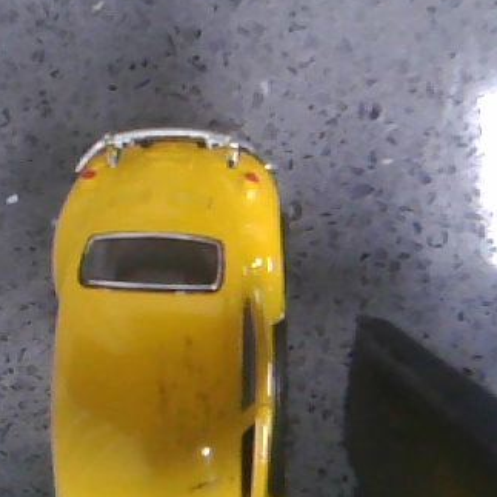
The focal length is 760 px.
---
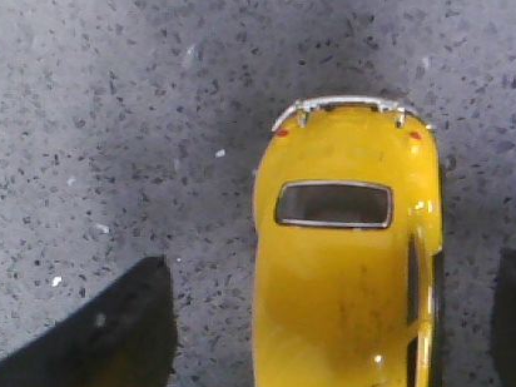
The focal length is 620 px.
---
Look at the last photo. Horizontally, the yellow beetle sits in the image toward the right.
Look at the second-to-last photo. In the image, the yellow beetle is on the left.
